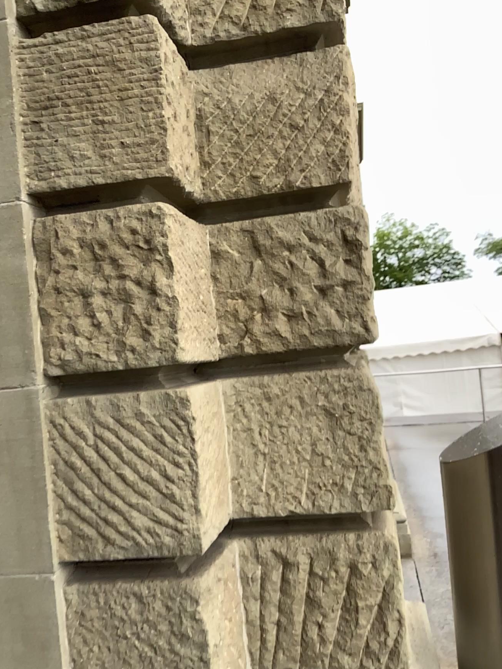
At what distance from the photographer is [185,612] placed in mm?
1637

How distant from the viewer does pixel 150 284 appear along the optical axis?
5.47ft

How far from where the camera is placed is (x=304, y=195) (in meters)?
2.02

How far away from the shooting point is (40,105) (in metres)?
1.73

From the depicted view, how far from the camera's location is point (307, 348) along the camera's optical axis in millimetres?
1945

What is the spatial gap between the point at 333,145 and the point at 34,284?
3.24 feet

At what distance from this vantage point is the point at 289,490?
1950 mm

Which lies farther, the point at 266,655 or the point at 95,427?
the point at 266,655

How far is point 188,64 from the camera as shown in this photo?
2.09 metres

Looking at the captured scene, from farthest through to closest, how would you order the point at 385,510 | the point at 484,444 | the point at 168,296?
the point at 484,444 > the point at 385,510 > the point at 168,296

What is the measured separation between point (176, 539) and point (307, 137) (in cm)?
125

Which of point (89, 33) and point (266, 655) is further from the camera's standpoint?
point (266, 655)

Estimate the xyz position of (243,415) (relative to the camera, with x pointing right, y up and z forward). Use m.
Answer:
(-0.02, -0.26, 1.98)

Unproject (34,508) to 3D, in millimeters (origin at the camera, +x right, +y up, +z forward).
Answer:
(-588, -472, 1680)

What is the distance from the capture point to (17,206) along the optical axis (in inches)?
67.7

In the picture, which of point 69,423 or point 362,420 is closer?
point 69,423

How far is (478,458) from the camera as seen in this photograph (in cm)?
210

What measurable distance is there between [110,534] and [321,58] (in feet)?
5.13

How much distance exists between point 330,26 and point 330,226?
24.7 inches

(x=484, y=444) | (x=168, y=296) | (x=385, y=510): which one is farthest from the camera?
(x=484, y=444)

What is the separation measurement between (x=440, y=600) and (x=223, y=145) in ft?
9.60

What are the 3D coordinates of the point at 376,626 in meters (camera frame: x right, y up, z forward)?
(0.38, -0.89, 1.88)

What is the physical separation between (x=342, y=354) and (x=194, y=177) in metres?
0.71
